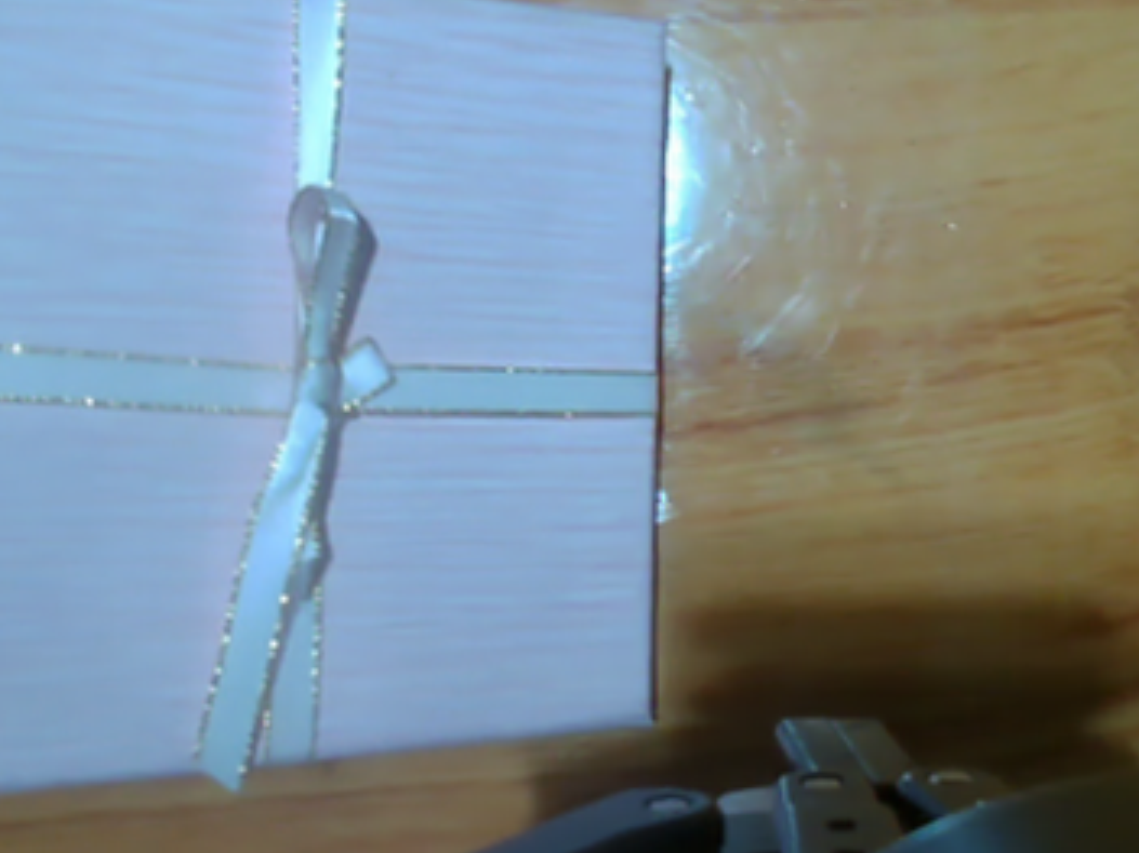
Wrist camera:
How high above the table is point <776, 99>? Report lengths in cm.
It's 0.0 cm up.
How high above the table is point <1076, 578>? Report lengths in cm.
Its height is 0.0 cm.
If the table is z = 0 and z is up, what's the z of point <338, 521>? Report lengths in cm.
Its height is 6.4 cm.
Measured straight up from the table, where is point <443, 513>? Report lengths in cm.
Its height is 5.3 cm.
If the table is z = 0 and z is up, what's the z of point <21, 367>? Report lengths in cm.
Its height is 9.1 cm.
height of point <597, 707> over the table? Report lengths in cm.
Its height is 3.6 cm.
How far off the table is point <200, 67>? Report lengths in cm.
It's 7.7 cm up.
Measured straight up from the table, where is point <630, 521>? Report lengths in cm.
Its height is 3.3 cm.
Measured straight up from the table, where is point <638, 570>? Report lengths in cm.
It's 3.1 cm up.
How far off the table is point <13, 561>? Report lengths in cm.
It's 9.2 cm up.
